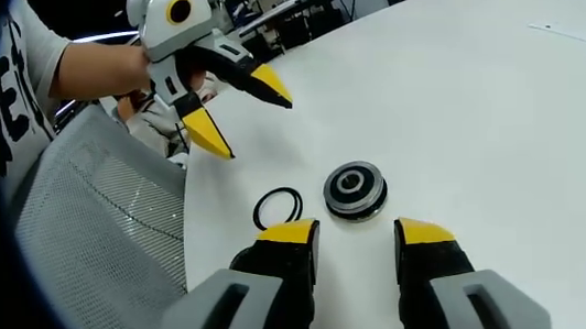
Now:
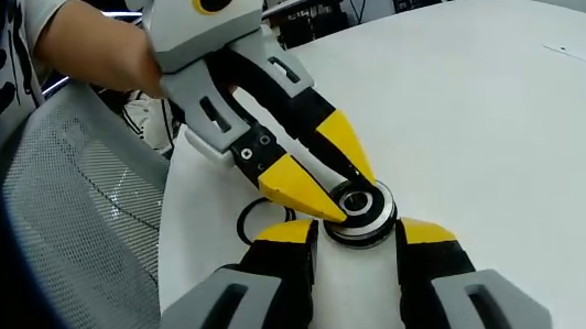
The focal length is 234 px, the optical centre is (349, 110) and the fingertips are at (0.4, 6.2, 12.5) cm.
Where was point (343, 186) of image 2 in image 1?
[339, 170]
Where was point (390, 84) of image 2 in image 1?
[381, 76]
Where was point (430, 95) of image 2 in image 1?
[418, 83]
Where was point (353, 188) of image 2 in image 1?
[347, 170]
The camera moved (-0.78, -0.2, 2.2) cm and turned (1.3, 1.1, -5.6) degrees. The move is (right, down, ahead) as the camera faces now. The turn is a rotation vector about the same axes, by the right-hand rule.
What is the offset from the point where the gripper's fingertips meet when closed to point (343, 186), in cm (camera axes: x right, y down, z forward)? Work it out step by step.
Match in image 1: (339, 170)
Lens distortion: too large to triangulate
Depth by eye ≈ 13.5 cm
Right of the camera = (x − centre x) × depth / focal length = (343 − 349) × 13.5 / 234 = -0.3 cm
Down from the camera = (y − centre y) × depth / focal length = (186 − 110) × 13.5 / 234 = 4.4 cm
Offset = (right, down, depth) − fingertips = (-0.3, 4.4, 13.5) − (0.4, 6.2, 12.5) = (-0.7, -1.8, 1.0) cm
Between the fingers? maybe
